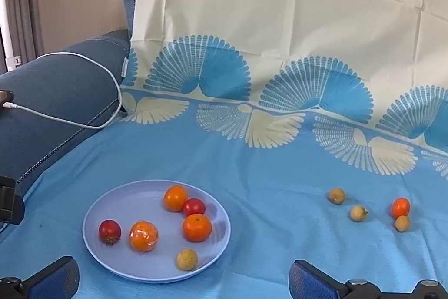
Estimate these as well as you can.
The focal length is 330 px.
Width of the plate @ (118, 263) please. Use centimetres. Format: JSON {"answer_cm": 19.6}
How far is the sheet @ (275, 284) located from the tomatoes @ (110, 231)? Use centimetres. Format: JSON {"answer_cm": 21.8}
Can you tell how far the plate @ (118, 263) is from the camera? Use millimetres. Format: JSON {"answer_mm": 393}
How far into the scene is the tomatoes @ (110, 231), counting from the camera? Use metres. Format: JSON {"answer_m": 0.411}
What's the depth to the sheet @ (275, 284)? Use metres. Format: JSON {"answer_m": 0.371}
